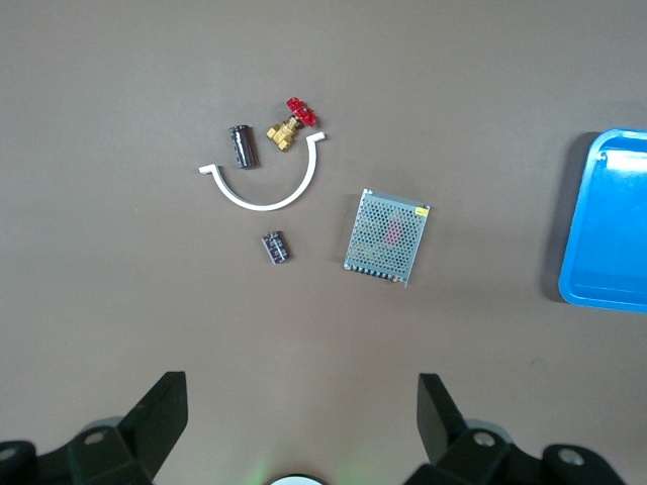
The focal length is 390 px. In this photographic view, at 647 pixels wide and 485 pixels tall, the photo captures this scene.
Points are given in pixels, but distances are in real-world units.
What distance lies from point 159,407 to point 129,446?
0.055 feet

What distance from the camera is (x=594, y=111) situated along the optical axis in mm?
574

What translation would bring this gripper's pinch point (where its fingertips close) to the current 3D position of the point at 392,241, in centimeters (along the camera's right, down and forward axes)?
(11.0, -7.0, 43.1)

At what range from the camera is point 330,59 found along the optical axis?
58.0cm

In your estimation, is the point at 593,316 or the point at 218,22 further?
the point at 593,316

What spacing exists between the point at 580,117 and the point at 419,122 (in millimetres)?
238

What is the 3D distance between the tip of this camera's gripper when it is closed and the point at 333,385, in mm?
545

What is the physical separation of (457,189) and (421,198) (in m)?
0.057

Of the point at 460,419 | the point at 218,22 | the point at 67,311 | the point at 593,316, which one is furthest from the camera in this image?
the point at 67,311

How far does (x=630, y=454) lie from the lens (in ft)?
2.204

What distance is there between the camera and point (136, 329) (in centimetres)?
67.9

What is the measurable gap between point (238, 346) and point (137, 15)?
0.543 m

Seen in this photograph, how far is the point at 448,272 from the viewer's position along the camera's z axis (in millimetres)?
631

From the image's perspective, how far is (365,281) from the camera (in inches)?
25.24

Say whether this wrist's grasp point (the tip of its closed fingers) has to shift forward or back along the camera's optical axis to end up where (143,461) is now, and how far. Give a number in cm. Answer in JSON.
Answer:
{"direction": "back", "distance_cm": 4.7}

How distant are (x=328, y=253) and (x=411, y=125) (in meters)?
0.235

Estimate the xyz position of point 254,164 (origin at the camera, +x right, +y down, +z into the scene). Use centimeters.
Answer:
(-11.1, -12.6, 59.8)

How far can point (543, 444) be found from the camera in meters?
0.677

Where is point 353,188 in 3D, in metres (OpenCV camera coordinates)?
(0.042, -0.091, 0.614)

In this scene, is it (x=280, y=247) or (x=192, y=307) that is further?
(x=192, y=307)

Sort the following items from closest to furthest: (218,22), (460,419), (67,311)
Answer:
(460,419)
(218,22)
(67,311)

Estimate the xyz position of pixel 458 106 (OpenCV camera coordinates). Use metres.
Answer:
(0.197, -0.210, 0.583)

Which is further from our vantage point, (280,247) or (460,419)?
(280,247)

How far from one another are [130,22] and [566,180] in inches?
27.69

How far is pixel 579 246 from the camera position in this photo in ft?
1.999

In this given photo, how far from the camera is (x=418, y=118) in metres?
0.589

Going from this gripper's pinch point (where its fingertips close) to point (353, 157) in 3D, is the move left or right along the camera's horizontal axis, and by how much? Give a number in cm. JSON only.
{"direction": "right", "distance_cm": 5.1}
